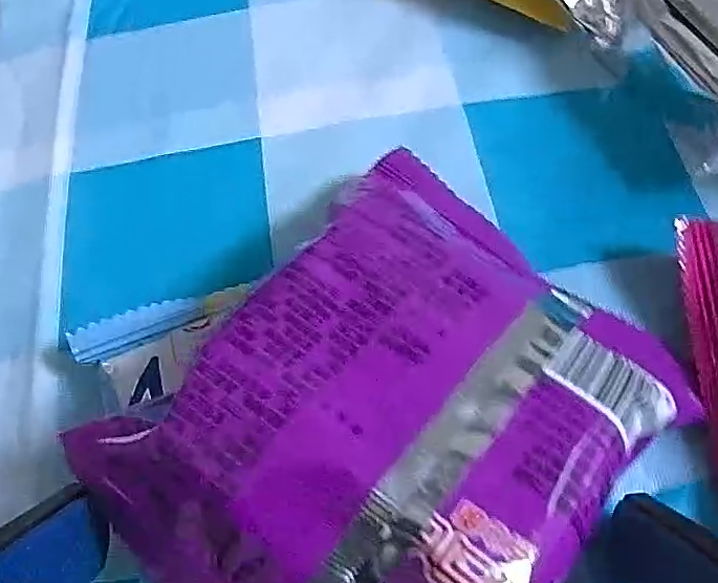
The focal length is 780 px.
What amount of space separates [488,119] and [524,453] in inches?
4.21

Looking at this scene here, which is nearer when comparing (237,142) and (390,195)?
(390,195)

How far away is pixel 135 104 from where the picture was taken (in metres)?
0.213

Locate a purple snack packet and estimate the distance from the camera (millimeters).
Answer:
(385, 424), 121 millimeters

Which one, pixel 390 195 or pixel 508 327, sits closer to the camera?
pixel 508 327

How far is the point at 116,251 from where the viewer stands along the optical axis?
188mm

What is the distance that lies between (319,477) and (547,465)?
0.036 m

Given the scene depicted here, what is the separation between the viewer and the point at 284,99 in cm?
20.9

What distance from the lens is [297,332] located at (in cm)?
13.0

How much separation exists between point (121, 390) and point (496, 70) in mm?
131

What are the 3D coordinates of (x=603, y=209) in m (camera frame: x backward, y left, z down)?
(-0.183, -0.060, -0.020)

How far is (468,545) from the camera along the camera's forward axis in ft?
0.371

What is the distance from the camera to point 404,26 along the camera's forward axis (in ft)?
0.723

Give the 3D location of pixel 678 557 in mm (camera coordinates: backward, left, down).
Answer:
(-106, -48, 40)

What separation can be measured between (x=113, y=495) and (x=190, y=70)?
137 millimetres

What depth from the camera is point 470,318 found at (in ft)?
0.431

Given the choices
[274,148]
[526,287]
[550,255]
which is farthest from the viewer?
[274,148]

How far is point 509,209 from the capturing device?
0.607ft
